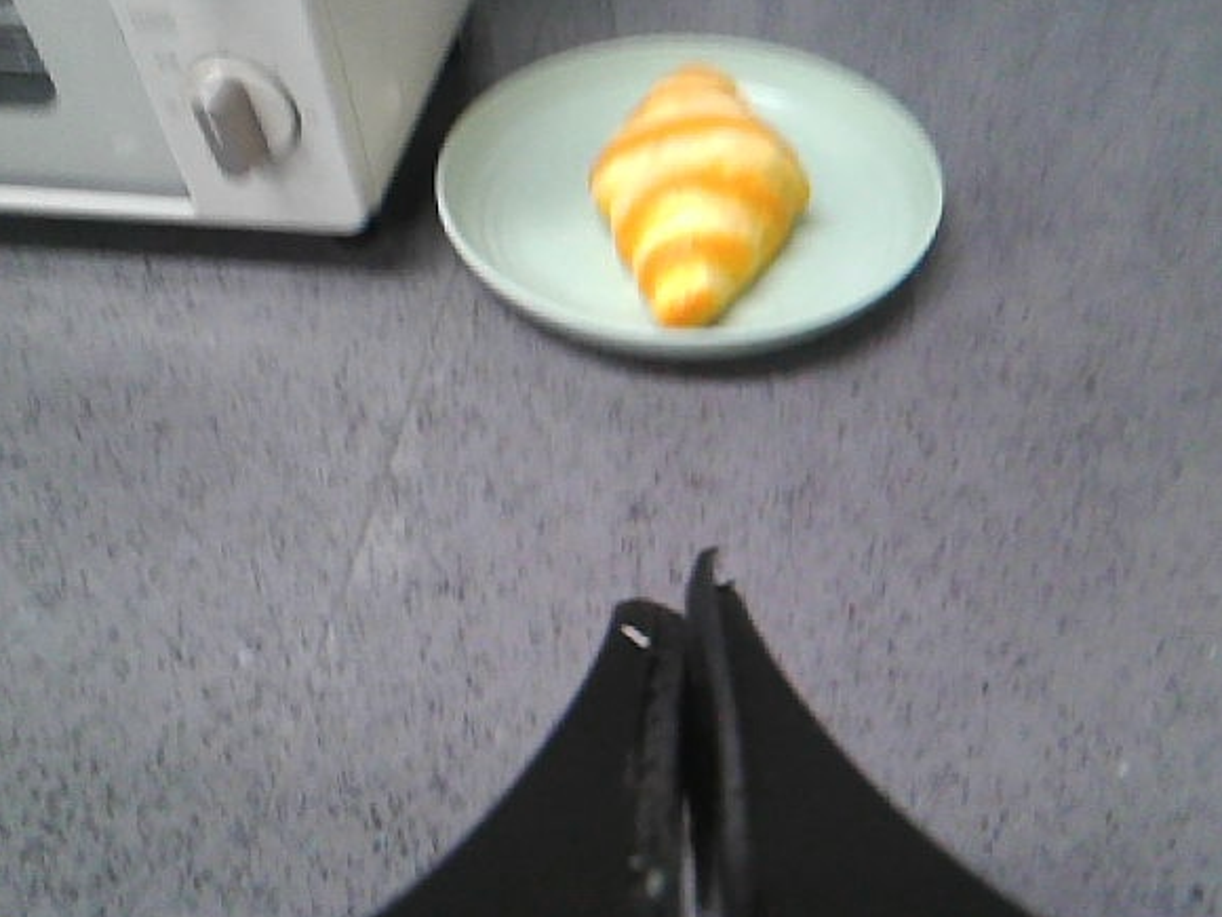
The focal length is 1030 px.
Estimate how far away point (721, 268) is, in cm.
36.7
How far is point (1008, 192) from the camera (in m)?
0.441
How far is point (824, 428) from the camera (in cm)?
35.3
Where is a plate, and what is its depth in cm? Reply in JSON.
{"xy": [525, 226], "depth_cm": 41.7}
